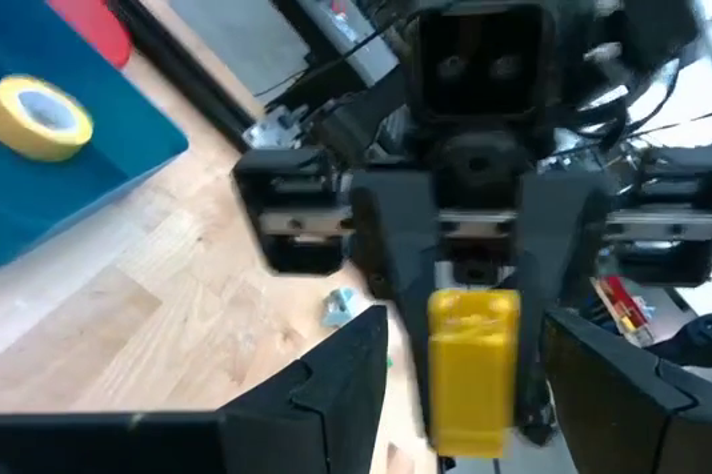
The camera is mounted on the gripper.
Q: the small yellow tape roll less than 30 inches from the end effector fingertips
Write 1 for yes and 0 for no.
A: 1
